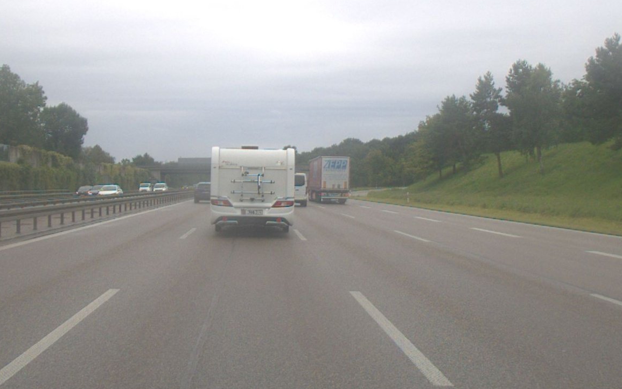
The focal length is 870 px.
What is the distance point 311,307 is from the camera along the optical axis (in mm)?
10833

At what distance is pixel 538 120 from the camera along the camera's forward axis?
262 feet

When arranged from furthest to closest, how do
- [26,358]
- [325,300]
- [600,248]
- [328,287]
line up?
[600,248], [328,287], [325,300], [26,358]

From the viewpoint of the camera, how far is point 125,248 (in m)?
20.2

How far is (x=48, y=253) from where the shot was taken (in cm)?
1798

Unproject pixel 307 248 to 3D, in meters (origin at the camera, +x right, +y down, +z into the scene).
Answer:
(-0.08, 1.23, 20.77)

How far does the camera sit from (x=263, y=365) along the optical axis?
735cm

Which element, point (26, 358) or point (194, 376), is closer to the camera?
point (194, 376)

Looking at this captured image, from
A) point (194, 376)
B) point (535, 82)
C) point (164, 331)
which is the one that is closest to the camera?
point (194, 376)

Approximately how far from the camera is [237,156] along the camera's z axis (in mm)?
24025

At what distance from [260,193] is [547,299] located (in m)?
13.0

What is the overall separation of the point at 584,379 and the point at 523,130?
7540 centimetres

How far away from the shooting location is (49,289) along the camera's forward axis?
12191mm

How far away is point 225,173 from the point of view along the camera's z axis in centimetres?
2391

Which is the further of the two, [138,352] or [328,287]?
[328,287]

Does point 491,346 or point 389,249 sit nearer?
point 491,346

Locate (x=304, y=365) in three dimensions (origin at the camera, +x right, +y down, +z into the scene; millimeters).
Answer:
(-55, 1376, 7360)

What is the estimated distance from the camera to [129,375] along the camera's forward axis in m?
6.90

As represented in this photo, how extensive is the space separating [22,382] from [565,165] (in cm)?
7640

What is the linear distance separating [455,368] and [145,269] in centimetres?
893

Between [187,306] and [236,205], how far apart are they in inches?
514

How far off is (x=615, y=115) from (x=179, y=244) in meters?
51.0

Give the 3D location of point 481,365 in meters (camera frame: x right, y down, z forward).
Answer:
(1.47, 1.41, 7.60)
